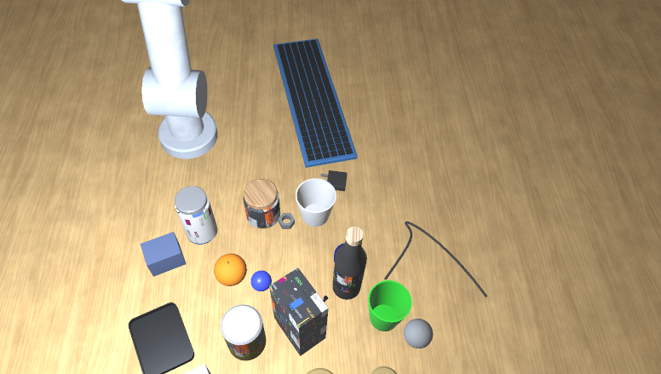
The estimated depth of the nut at (284, 224) from the camera is 1.1 metres.
The bottle at (349, 265) has a depth from the camera of 0.9 metres.
The distance separating the nut at (284, 224) and point (262, 3) is roughly 0.8 metres.
